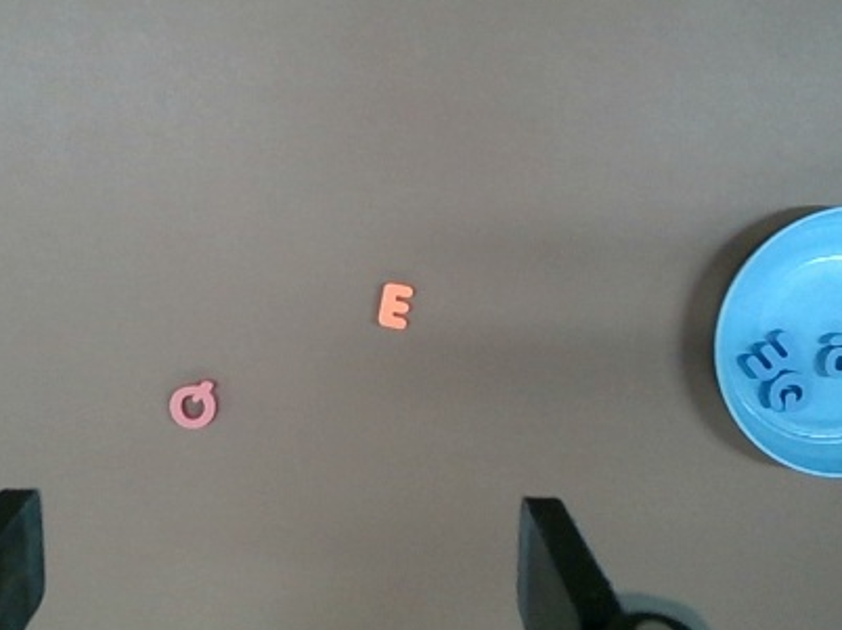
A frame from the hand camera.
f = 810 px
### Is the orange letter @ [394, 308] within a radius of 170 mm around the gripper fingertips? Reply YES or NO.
NO

